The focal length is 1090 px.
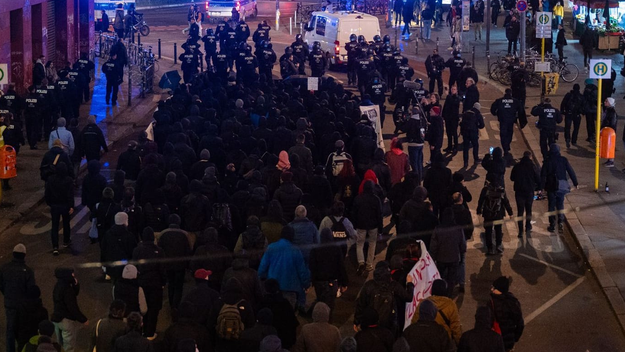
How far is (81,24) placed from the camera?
131 ft

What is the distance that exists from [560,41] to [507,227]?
20896 millimetres

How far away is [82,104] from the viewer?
103 feet

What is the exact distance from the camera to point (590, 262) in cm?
1689

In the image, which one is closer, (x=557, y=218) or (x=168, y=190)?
(x=168, y=190)

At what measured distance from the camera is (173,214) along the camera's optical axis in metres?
13.9

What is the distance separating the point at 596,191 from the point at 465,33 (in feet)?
95.4

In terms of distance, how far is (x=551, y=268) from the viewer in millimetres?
16881

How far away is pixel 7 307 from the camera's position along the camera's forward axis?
12085 mm

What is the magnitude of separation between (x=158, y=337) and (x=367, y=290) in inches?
134

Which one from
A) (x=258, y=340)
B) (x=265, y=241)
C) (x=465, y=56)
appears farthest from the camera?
(x=465, y=56)

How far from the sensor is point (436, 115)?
73.7ft

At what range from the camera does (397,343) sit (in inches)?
374

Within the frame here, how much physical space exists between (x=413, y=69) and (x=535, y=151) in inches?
343

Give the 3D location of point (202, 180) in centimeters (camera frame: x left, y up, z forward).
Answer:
(166, -7, 1638)

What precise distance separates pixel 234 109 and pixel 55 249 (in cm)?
604

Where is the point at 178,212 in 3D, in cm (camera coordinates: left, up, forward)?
(193, -53, 1576)

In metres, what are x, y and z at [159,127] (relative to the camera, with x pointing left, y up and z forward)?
(2.87, 0.90, 20.45)

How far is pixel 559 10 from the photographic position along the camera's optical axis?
48.0 metres

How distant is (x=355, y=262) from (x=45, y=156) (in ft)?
18.3

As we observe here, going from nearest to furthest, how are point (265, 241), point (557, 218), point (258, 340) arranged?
point (258, 340) → point (265, 241) → point (557, 218)

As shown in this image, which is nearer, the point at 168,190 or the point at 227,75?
the point at 168,190

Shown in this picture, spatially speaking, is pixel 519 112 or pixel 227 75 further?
pixel 227 75
